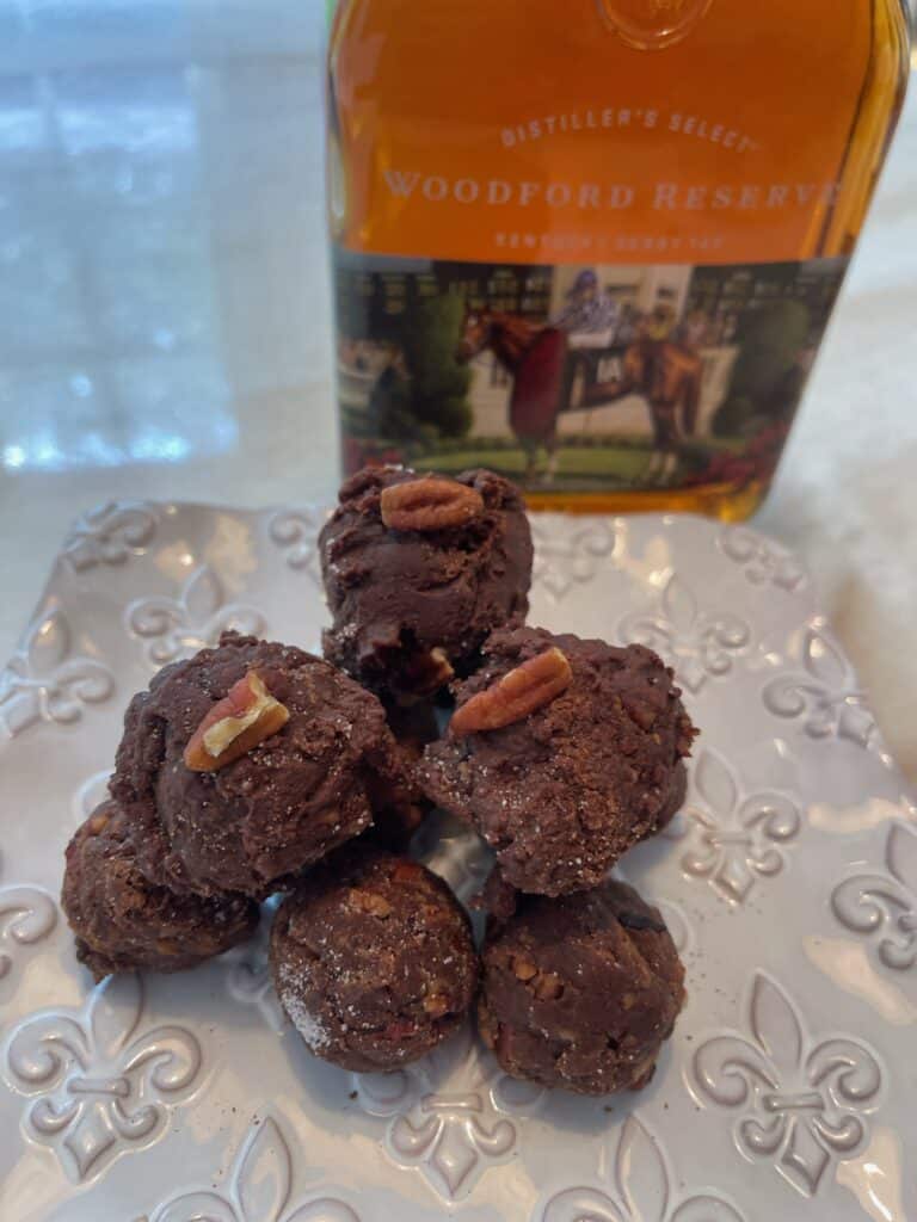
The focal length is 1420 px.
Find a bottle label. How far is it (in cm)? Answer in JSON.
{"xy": [576, 368], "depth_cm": 29.6}
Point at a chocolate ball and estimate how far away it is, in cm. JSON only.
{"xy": [258, 782], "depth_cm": 19.6}
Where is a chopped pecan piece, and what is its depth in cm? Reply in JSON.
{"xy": [515, 695], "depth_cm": 20.3}
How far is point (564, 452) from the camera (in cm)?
30.9
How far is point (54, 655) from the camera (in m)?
0.258
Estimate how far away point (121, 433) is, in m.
0.363
